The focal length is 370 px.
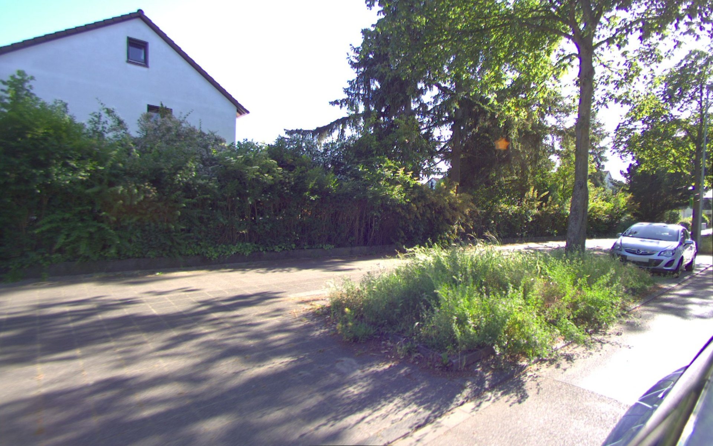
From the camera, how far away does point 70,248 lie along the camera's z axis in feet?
22.8

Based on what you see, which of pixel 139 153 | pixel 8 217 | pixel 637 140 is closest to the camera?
pixel 8 217

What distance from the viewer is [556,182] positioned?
24.7m

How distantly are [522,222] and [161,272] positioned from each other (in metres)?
16.6

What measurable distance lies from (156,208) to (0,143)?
2602 mm

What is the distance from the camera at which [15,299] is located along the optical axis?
17.4 feet

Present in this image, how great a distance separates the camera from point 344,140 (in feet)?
40.2

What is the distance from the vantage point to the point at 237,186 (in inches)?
355

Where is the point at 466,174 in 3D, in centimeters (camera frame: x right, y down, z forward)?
(651, -238, 2080)

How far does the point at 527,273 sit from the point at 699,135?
73.9ft

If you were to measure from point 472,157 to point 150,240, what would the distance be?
16.7 metres

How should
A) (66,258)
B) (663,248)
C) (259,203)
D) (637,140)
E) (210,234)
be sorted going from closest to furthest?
(66,258)
(210,234)
(259,203)
(663,248)
(637,140)

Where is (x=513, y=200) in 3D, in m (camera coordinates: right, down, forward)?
(9.67, -1.07, 22.09)

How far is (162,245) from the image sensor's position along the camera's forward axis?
790 cm

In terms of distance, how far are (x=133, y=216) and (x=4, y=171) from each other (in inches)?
81.9

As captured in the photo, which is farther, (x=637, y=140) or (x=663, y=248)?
(x=637, y=140)

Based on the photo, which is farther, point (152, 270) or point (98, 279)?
point (152, 270)

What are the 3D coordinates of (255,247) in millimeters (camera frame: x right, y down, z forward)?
(-2448, 703, 9345)

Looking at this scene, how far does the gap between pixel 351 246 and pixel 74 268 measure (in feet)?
22.5

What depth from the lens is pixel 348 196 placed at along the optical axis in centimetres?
1117

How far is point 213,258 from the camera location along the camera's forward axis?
8.58 m

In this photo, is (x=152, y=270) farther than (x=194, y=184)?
No

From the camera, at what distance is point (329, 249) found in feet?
35.3
